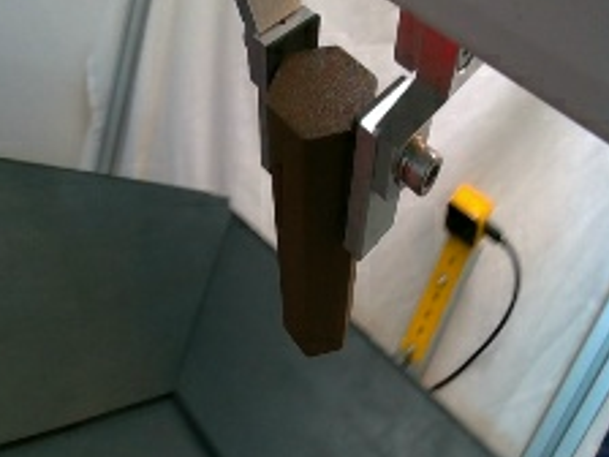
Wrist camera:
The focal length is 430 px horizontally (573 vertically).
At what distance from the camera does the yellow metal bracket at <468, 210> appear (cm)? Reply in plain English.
The yellow metal bracket at <468, 210> lies at roughly 47.9 cm from the camera.
